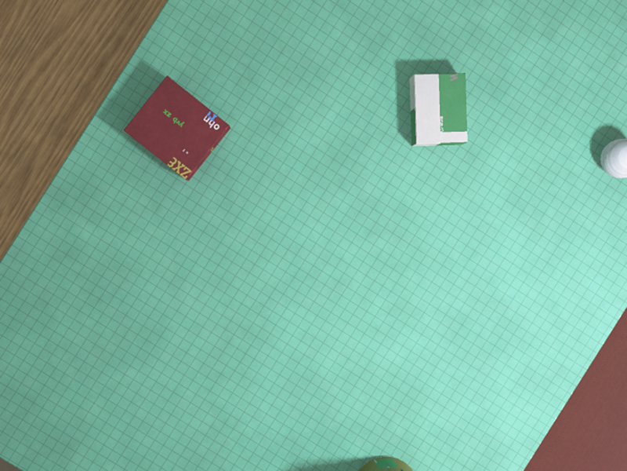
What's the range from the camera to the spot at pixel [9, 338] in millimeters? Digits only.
779
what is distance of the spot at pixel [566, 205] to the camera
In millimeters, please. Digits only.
812
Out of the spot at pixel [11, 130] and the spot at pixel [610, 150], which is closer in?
spot at pixel [610, 150]
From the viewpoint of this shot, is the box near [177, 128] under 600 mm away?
No.
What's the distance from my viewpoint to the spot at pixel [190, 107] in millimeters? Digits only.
756
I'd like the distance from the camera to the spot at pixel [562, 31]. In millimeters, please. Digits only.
806
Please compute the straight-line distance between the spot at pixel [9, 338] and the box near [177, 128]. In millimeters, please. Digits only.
292
